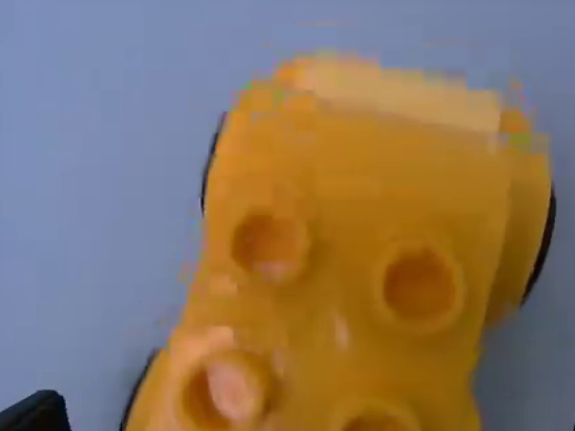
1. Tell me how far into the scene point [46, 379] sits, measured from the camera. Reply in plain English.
Close to 12.8cm.
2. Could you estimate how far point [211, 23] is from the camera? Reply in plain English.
14.2cm or so.
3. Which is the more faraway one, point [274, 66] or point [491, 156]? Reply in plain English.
Point [274, 66] sits farther back.
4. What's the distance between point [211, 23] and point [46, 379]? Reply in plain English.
~9.9cm
